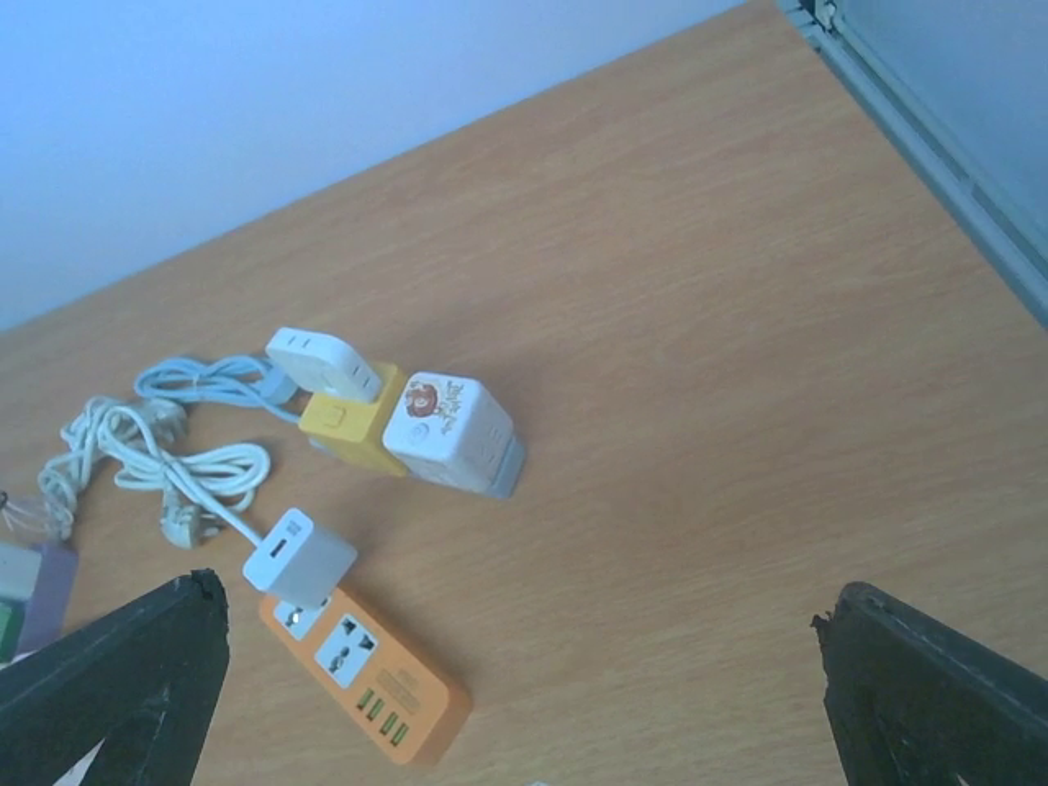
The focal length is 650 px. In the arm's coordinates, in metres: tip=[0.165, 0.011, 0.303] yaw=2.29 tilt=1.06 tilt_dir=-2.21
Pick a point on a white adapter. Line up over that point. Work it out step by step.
White adapter: at (300, 560)
Where the gripper would land: (724, 746)
Error right in the image ≈ -0.228 m
Error up in the image ≈ 0.099 m
Image right, in the arm's axes = (cos(yaw), sin(yaw)) = (cos(2.29), sin(2.29)) = (-0.659, 0.752)
Image up, in the arm's axes = (-sin(yaw), cos(yaw)) = (-0.752, -0.659)
Move = error right × image right + error up × image up = -0.228 × (-0.659, 0.752) + 0.099 × (-0.752, -0.659) = (0.076, -0.237) m
Target = tip + move = (0.165, 0.011) + (0.076, -0.237) = (0.241, -0.226) m
Distance to move = √(0.076² + (-0.237)²) = 0.249 m
Lined up before moving (within 0.02 m)? 0.249 ≥ 0.02, so no
